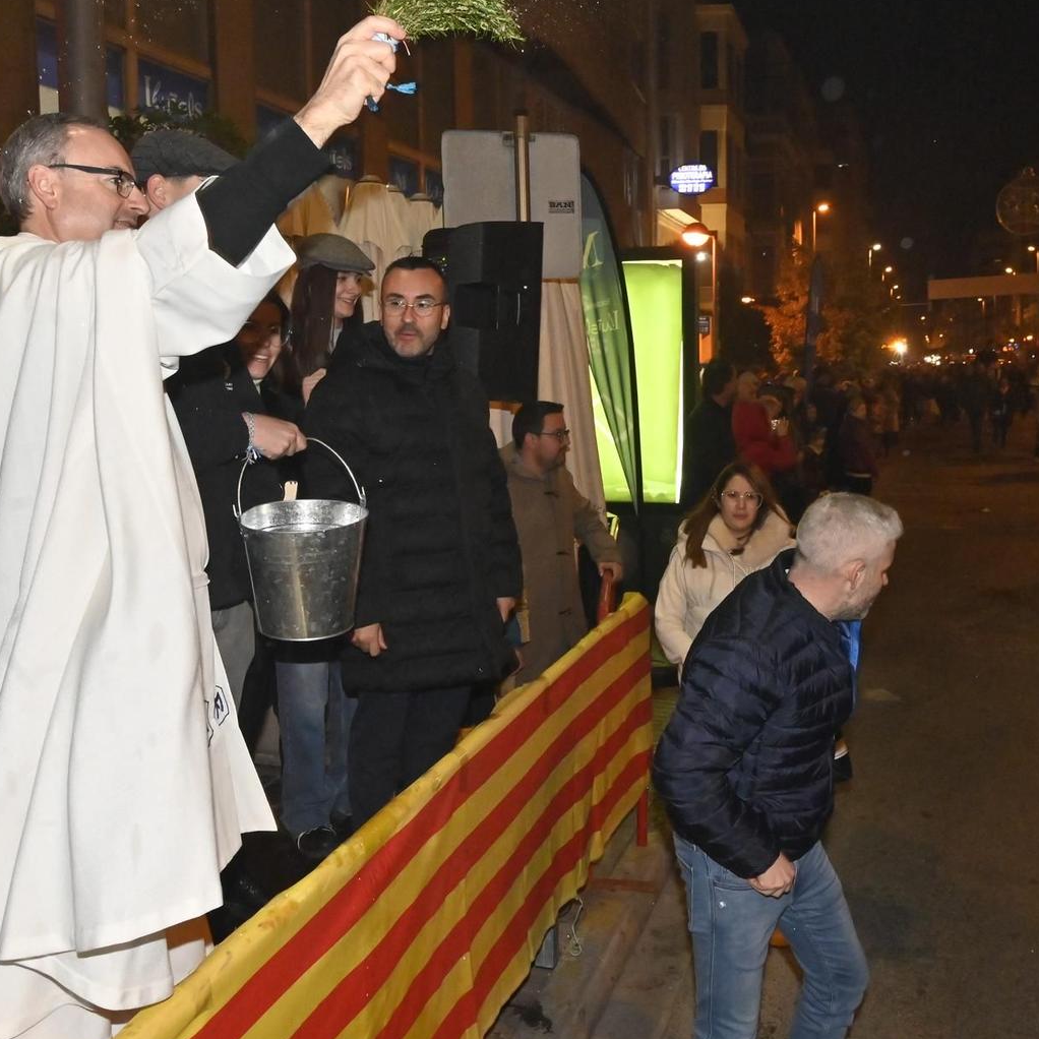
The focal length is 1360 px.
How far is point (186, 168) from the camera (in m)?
3.166
